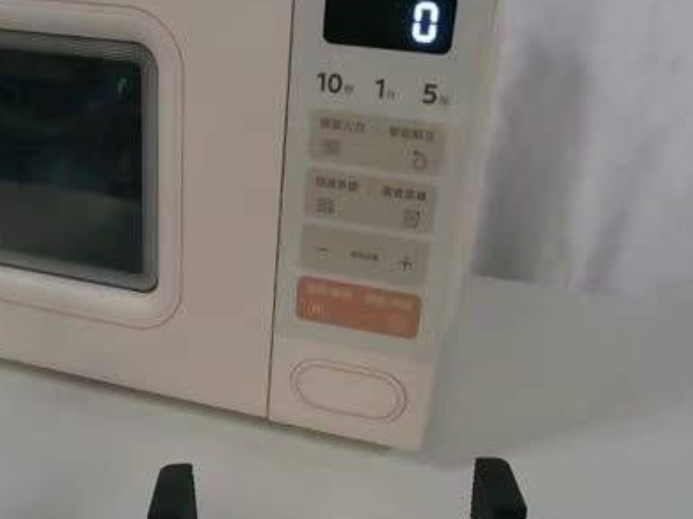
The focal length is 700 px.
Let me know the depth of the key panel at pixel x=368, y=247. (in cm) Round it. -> 32 cm
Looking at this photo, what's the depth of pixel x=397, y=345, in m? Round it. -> 0.34 m
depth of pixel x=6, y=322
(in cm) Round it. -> 38 cm
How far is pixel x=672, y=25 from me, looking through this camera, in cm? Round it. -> 60 cm
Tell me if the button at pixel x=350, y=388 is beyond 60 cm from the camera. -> No
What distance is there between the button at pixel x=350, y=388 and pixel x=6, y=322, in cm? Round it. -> 20 cm
